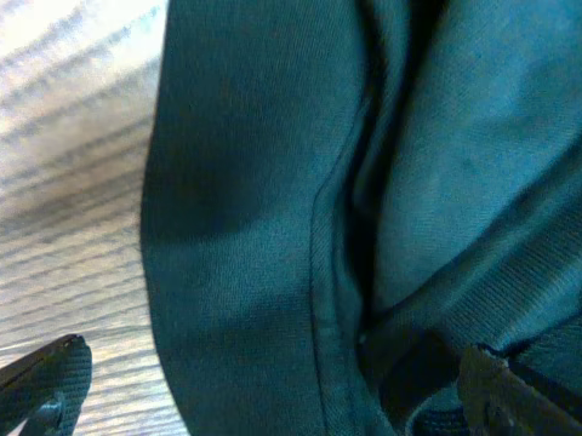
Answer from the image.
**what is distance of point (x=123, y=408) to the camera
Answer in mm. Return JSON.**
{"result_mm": 140}

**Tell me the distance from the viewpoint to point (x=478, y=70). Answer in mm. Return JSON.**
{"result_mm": 104}

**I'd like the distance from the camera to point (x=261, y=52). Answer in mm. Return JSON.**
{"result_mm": 116}

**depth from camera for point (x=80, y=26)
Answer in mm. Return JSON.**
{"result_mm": 112}

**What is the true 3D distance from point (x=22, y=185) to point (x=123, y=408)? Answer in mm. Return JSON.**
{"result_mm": 85}

